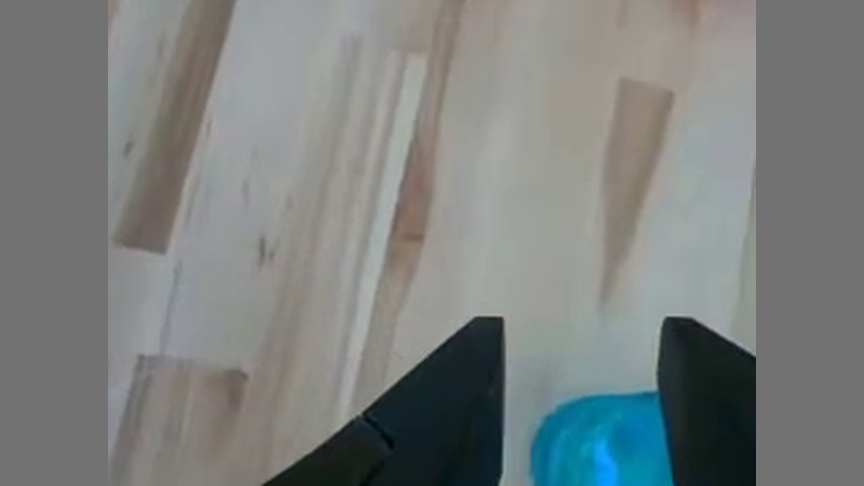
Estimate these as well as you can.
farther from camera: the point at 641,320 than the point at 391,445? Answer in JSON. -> {"estimate": true}
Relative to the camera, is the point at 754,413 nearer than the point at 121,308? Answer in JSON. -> {"estimate": true}
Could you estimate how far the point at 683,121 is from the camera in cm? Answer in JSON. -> {"estimate_cm": 39.2}
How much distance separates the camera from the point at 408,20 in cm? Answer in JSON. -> {"estimate_cm": 37.1}
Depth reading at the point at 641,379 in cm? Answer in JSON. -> {"estimate_cm": 37.4}
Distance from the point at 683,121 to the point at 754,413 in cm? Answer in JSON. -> {"estimate_cm": 34.2}
